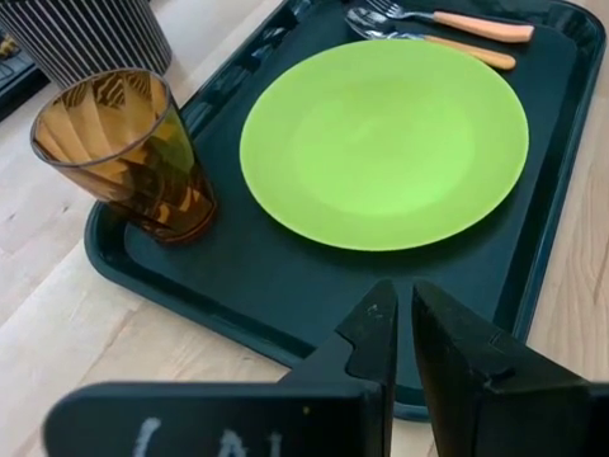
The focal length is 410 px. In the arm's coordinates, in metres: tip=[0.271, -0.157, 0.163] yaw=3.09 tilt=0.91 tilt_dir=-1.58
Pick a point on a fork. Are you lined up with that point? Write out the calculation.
Fork: pixel (503, 32)
Spot straight below the gripper: (398, 410)
Offset right in the picture ≈ 0.123 m
Offset up in the picture ≈ 0.360 m
Picture right, in the arm's axes = (cos(yaw), sin(yaw)) = (cos(3.09), sin(3.09)) = (-0.999, 0.052)
Picture up, in the arm's axes = (-sin(yaw), cos(yaw)) = (-0.052, -0.999)
Move = offset right × picture right + offset up × picture up = 0.123 × (-0.999, 0.052) + 0.360 × (-0.052, -0.999) = (-0.142, -0.353) m
New position = tip + move = (0.271, -0.157) + (-0.142, -0.353) = (0.129, -0.510) m
Distance to move = √((-0.142)² + (-0.353)²) = 0.380 m
Lined up (within 0.02 m)? 0.380 ≥ 0.02, so no
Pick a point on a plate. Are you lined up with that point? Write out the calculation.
Plate: pixel (386, 132)
Spot straight below the gripper: (398, 410)
Offset right in the picture ≈ -0.002 m
Offset up in the picture ≈ 0.234 m
Picture right, in the arm's axes = (cos(yaw), sin(yaw)) = (cos(3.09), sin(3.09)) = (-0.999, 0.052)
Picture up, in the arm's axes = (-sin(yaw), cos(yaw)) = (-0.052, -0.999)
Move = offset right × picture right + offset up × picture up = -0.002 × (-0.999, 0.052) + 0.234 × (-0.052, -0.999) = (-0.010, -0.234) m
New position = tip + move = (0.271, -0.157) + (-0.010, -0.234) = (0.261, -0.391) m
Distance to move = √((-0.010)² + (-0.234)²) = 0.234 m
Lined up (within 0.02 m)? 0.234 ≥ 0.02, so no
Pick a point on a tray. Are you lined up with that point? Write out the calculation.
Tray: pixel (268, 286)
Spot straight below the gripper: (398, 410)
Offset right in the picture ≈ -0.096 m
Offset up in the picture ≈ 0.089 m
Picture right, in the arm's axes = (cos(yaw), sin(yaw)) = (cos(3.09), sin(3.09)) = (-0.999, 0.052)
Picture up, in the arm's axes = (-sin(yaw), cos(yaw)) = (-0.052, -0.999)
Move = offset right × picture right + offset up × picture up = -0.096 × (-0.999, 0.052) + 0.089 × (-0.052, -0.999) = (0.091, -0.094) m
New position = tip + move = (0.271, -0.157) + (0.091, -0.094) = (0.362, -0.251) m
Distance to move = √(0.091² + (-0.094)²) = 0.131 m
Lined up (within 0.02 m)? 0.131 ≥ 0.02, so no
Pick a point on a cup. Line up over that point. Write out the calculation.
Cup: pixel (111, 139)
Spot straight below the gripper: (398, 410)
Offset right in the picture ≈ -0.212 m
Offset up in the picture ≈ 0.183 m
Picture right, in the arm's axes = (cos(yaw), sin(yaw)) = (cos(3.09), sin(3.09)) = (-0.999, 0.052)
Picture up, in the arm's axes = (-sin(yaw), cos(yaw)) = (-0.052, -0.999)
Move = offset right × picture right + offset up × picture up = -0.212 × (-0.999, 0.052) + 0.183 × (-0.052, -0.999) = (0.202, -0.194) m
New position = tip + move = (0.271, -0.157) + (0.202, -0.194) = (0.473, -0.351) m
Distance to move = √(0.202² + (-0.194)²) = 0.280 m
Lined up before the move (within 0.02 m)? 0.280 ≥ 0.02, so no
